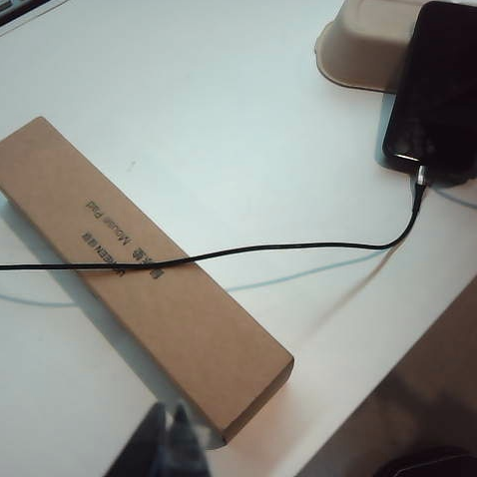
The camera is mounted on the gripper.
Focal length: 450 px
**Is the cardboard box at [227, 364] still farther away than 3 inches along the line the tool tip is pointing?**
yep

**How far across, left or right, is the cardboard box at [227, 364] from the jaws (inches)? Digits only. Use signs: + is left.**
-0.6

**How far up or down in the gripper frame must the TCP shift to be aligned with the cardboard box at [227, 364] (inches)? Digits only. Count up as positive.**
-5.1

